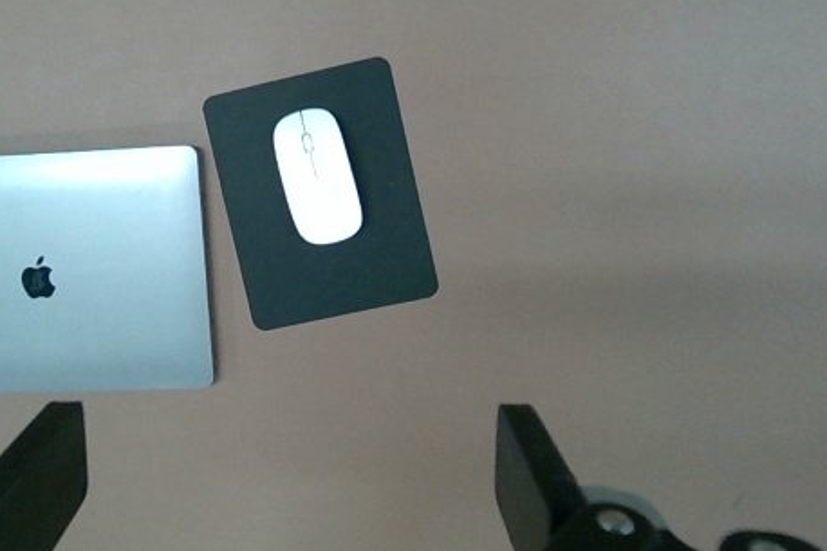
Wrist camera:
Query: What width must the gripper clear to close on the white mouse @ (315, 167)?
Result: Somewhere near 2.2 in.
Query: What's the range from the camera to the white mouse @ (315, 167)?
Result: Somewhere near 22.9 in.
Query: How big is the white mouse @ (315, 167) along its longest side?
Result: around 4.5 in
